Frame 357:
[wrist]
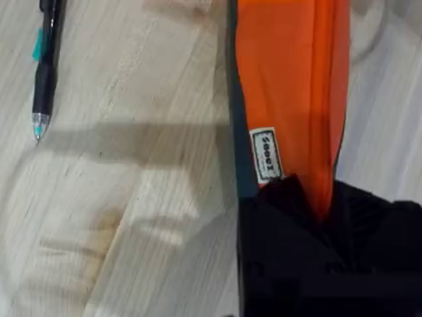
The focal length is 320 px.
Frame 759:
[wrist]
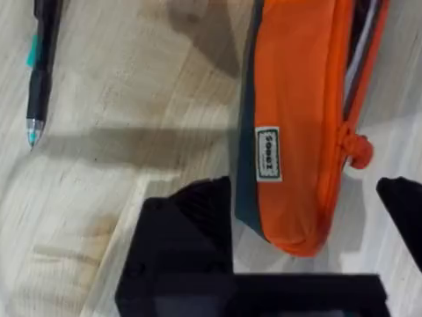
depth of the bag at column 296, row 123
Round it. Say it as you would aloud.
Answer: Eighteen centimetres
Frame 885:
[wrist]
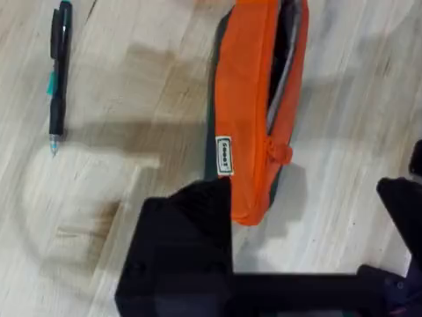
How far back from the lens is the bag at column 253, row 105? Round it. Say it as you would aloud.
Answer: Twenty-five centimetres
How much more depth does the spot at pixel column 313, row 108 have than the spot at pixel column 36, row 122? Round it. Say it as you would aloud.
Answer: Five centimetres
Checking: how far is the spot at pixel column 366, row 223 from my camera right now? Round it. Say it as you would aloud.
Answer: Thirty-eight centimetres
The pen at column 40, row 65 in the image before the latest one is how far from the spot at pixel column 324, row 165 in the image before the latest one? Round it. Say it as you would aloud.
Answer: Twenty centimetres
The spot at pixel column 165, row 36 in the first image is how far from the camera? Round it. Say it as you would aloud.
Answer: Twenty-five centimetres
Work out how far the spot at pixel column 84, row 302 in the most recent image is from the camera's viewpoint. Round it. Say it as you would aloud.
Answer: Thirty-two centimetres
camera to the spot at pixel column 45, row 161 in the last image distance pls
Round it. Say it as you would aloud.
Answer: Thirty-two centimetres
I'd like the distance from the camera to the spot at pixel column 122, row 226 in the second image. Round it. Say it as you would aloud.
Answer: Twenty-four centimetres
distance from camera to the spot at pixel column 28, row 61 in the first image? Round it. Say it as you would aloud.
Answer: Twenty-four centimetres
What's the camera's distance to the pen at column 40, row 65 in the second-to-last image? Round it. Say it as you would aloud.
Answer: Twenty-three centimetres
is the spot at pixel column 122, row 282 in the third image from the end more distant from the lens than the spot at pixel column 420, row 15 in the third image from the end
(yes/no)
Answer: No
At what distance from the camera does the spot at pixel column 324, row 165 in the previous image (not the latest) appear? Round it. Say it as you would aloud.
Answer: Seventeen centimetres
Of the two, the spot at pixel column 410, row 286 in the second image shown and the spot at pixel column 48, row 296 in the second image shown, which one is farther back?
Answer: The spot at pixel column 410, row 286 in the second image shown
